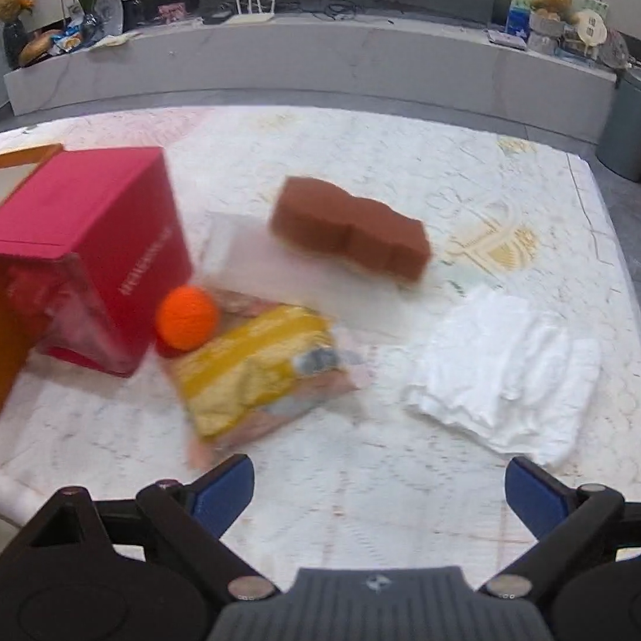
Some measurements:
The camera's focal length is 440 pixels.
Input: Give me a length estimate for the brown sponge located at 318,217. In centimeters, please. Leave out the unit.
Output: 11.3
